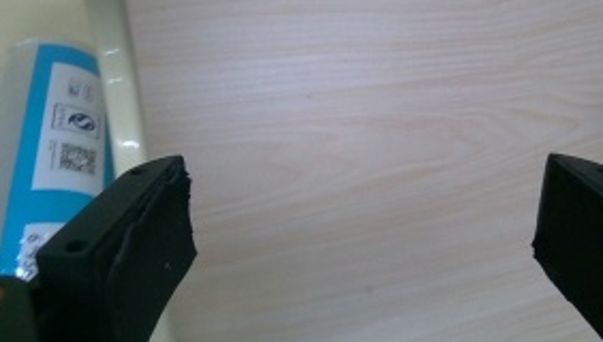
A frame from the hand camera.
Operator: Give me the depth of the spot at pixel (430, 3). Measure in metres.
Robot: 0.338 m.
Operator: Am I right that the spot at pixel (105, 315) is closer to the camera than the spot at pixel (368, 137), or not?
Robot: yes
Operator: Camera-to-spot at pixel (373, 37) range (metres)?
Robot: Around 0.327 m.
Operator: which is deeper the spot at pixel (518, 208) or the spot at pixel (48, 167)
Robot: The spot at pixel (518, 208), I'd say.
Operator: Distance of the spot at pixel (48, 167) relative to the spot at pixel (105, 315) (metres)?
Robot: It comes to 0.138 m.
